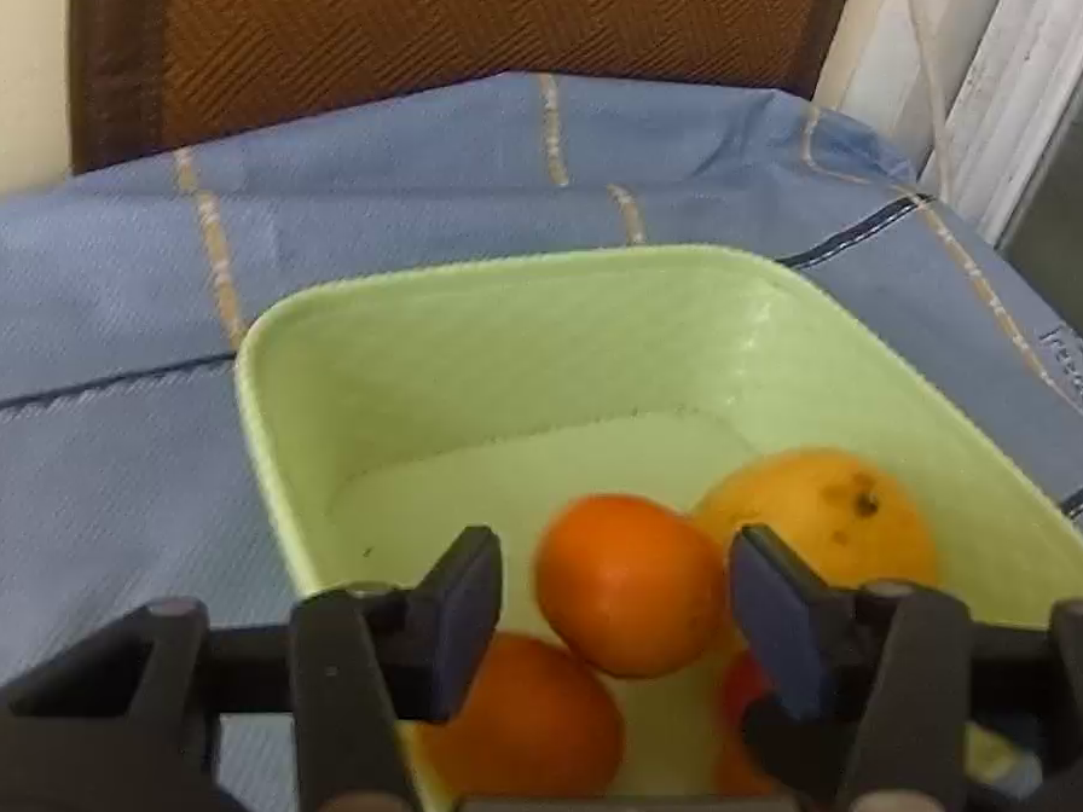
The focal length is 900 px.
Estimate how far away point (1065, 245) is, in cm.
46.4
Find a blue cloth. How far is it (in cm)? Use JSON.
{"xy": [12, 458], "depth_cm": 20.3}
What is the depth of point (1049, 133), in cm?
44.3
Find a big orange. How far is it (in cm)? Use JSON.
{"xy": [643, 605], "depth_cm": 15.4}
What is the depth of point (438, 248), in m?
0.312
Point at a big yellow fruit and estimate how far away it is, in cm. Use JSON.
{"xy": [858, 529], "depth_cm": 18.3}
